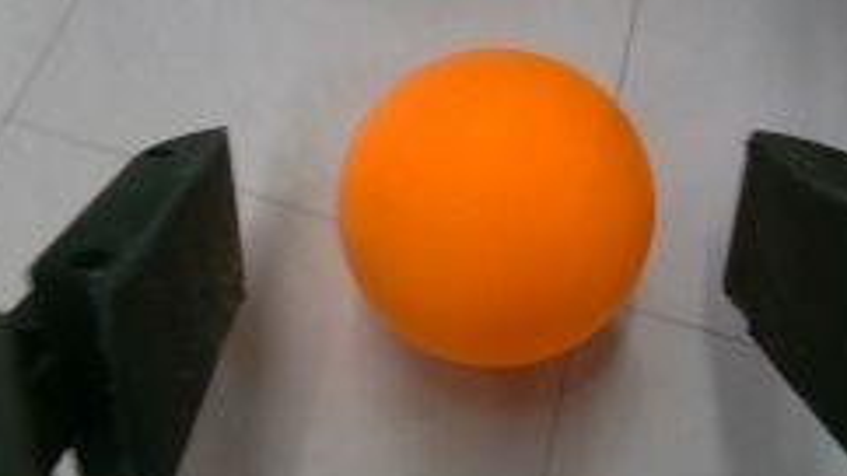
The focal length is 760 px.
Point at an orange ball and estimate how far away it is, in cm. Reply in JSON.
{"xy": [495, 183], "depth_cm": 8.2}
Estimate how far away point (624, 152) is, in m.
0.087
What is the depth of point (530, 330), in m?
0.090
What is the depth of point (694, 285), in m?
0.122
